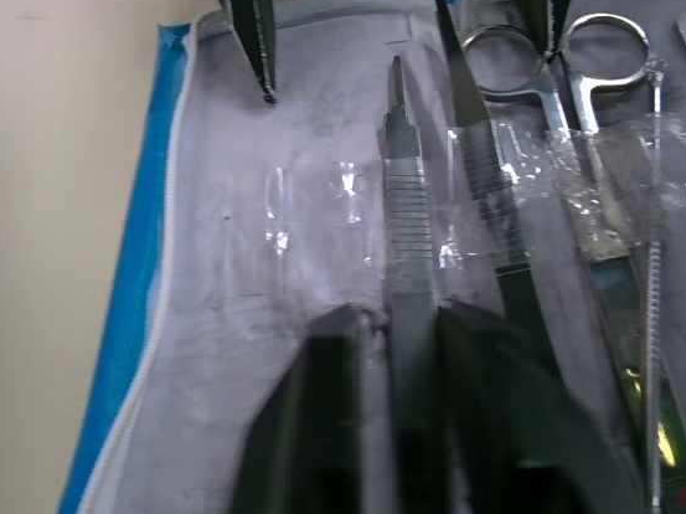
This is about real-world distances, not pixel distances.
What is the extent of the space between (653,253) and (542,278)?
2.2 centimetres

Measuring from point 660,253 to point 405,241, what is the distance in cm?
5.2

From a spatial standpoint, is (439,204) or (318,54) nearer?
(439,204)

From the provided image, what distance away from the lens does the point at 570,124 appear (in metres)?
0.118

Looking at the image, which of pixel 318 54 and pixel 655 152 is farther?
pixel 318 54

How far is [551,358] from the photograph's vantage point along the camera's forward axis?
0.314 ft

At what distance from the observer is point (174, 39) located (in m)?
0.151

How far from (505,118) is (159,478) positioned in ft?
0.361

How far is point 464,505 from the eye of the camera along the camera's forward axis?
0.072 meters

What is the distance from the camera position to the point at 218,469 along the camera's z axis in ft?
0.306

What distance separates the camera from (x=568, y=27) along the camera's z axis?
0.129m

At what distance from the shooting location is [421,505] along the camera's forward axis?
7.7cm

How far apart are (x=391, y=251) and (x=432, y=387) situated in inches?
1.29

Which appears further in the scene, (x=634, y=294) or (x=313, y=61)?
(x=313, y=61)

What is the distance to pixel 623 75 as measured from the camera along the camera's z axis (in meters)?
0.121

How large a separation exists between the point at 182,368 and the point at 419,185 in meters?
0.066

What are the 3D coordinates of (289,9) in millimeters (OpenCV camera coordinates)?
(-15, -72, 143)

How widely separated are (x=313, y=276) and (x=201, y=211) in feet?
0.112

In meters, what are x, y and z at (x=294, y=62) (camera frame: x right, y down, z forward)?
(-0.013, -0.054, 0.138)

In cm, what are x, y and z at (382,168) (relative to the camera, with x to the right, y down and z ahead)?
(1.0, -2.1, 11.7)

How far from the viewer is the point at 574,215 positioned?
102mm
